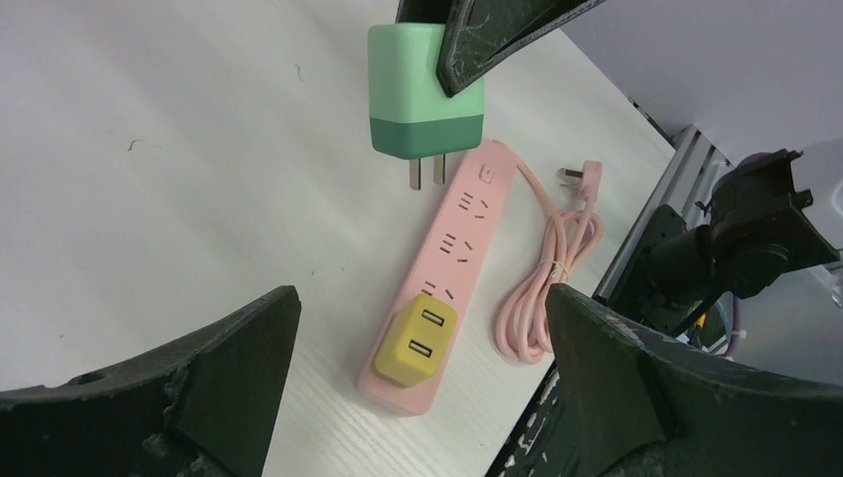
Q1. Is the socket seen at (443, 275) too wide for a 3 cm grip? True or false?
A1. True

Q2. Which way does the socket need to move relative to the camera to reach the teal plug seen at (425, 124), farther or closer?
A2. Closer

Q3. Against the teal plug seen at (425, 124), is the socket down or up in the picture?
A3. Down

